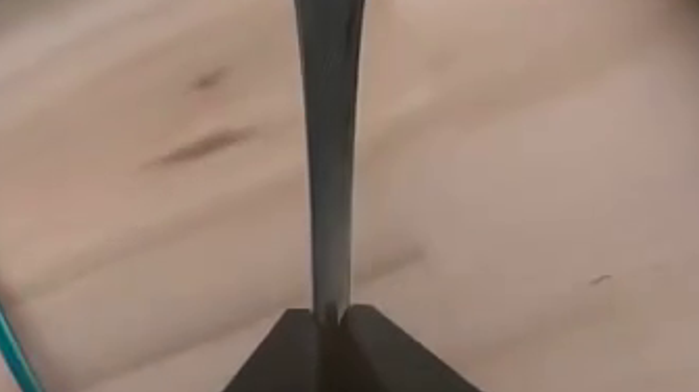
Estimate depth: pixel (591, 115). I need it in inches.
7.2 in
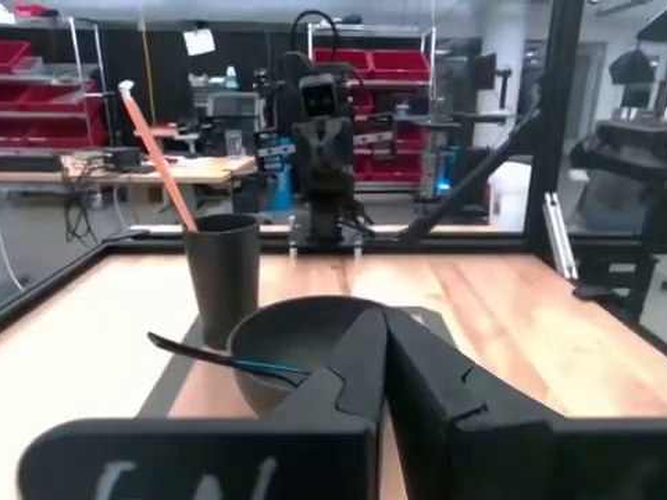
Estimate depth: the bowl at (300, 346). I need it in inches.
16.1 in
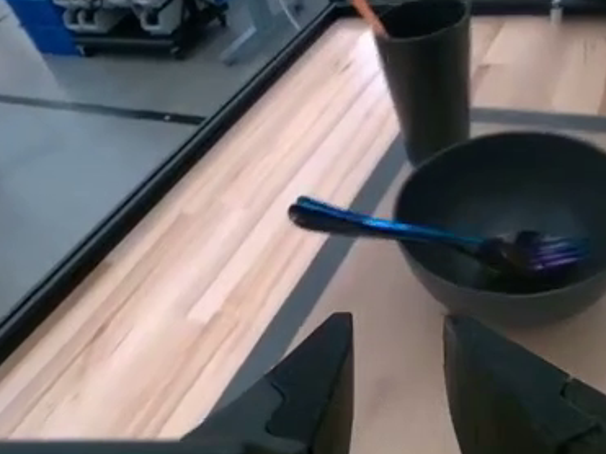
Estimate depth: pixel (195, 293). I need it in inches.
17.8 in
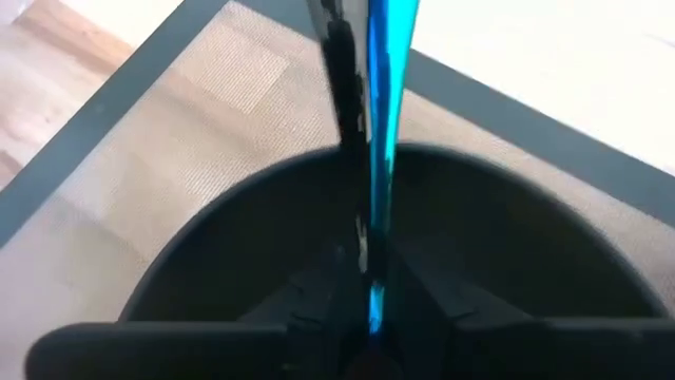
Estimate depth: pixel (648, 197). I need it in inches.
6.7 in
